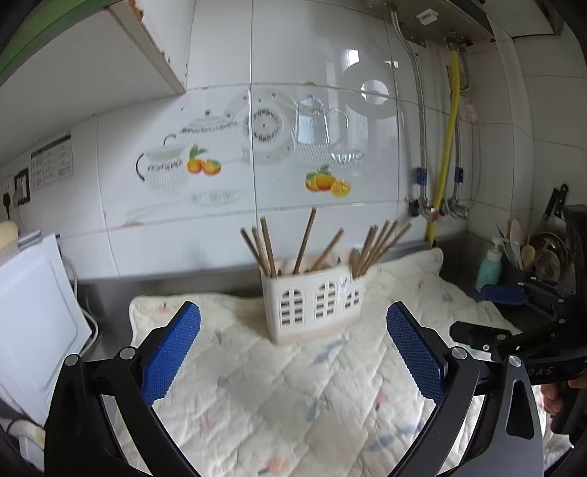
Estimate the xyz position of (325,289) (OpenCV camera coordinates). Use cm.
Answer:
(5.5, 8.7, 38.5)

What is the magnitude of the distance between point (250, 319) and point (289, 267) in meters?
0.149

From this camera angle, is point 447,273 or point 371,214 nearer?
point 371,214

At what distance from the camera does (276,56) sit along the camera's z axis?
0.355 meters

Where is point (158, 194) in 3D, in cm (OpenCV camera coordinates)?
(-25.8, -8.4, 38.6)

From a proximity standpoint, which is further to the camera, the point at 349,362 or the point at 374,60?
the point at 374,60

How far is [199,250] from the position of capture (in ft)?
1.444

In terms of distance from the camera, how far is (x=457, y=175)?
1.608 ft

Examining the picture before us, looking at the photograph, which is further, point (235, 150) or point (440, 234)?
point (440, 234)

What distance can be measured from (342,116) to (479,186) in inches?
19.75

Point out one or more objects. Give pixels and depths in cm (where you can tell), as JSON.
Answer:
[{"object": "white microwave", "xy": [31, 322]}, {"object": "white plastic utensil holder", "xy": [314, 305], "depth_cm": 38.8}, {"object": "quilted mat", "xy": [291, 390], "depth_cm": 29.7}, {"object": "teal soap bottle", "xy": [489, 267], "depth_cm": 45.3}]

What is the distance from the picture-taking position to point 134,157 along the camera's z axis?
0.350 m

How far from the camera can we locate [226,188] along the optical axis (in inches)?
16.45

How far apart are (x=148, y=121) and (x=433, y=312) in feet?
2.344

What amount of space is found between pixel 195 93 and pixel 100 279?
0.451 m

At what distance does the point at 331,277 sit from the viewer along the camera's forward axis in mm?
382

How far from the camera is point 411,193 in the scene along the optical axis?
20.47 inches

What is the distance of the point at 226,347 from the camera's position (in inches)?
15.16
